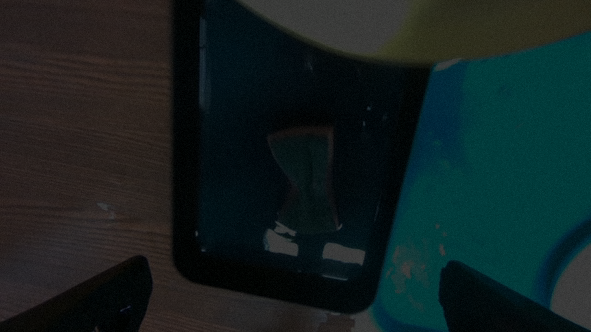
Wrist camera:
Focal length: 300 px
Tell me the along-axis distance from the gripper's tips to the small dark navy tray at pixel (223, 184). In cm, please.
17.9 cm
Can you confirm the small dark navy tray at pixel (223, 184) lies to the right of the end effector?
no
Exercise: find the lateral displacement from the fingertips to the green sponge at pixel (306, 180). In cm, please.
right: 0.8 cm
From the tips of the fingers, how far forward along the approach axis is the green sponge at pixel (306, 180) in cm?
15.0 cm
